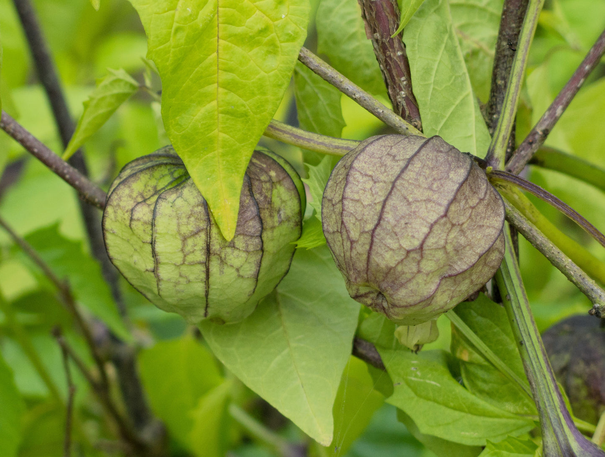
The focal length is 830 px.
The Euclidean distance from the large green leaf near <294, 342> to the thin twig near <356, 92> measures 70 millimeters.
The Euclidean distance from the spot at <395, 58> to the green tomatillo husk near <194, 239> measures 70 millimeters.
The Euclidean distance from the yellow-green leaf near <101, 106> to the spot at <349, 213> measures 89 millimeters.
The Euclidean distance from the spot at <320, 390> to the spot at <305, 369> measures 7 millimeters.
